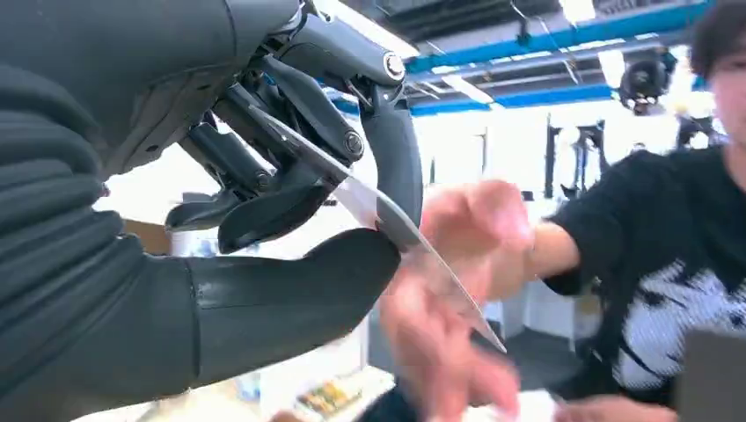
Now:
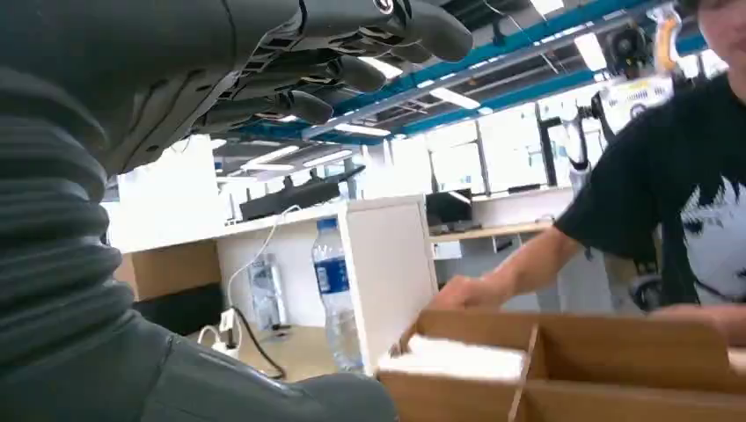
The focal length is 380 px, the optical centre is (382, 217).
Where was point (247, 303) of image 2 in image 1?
hidden
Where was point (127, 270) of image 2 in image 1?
hidden
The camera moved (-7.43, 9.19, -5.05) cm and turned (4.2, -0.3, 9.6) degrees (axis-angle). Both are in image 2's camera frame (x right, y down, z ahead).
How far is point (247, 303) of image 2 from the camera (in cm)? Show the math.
Match in image 1: hidden, so can't triangulate
Depth ≈ 99.9 cm
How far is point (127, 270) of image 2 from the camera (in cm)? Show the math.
Match in image 1: hidden, so can't triangulate
Depth ≈ 94.9 cm
